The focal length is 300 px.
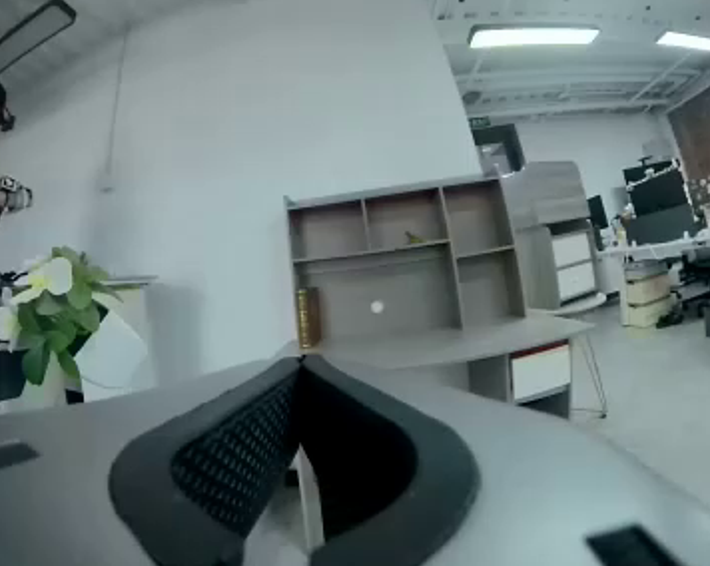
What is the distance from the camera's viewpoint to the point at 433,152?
1.26m

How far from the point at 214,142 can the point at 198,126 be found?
5.90 inches

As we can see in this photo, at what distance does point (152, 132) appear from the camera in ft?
4.17

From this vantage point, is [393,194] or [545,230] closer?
[393,194]

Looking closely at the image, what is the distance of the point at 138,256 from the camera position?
1302mm

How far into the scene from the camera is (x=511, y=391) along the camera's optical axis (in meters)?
0.88

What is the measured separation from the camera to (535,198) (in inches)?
52.21

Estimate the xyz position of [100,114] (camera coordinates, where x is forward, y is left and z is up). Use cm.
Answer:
(127.4, 159.0, 99.5)

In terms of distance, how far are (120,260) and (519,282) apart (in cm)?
187.1

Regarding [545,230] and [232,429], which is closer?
[232,429]

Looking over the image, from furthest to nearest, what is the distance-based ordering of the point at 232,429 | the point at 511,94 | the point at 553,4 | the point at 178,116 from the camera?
1. the point at 511,94
2. the point at 553,4
3. the point at 178,116
4. the point at 232,429

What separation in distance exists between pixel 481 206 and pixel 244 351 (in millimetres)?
1214

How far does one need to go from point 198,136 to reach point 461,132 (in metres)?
1.30

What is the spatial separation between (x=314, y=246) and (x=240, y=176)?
49.1 cm

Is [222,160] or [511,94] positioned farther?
[511,94]

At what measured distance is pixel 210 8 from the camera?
48.33 inches

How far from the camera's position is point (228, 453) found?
0.248ft

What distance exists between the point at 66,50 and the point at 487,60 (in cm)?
385.3

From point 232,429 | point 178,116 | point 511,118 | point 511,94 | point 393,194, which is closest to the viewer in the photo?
point 232,429

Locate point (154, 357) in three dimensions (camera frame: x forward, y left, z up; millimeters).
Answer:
(1324, 970, -419)

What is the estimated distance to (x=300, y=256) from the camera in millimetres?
1243

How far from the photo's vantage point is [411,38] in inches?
48.45

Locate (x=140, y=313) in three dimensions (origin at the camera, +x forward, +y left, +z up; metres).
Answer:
(1.065, 0.860, -0.166)
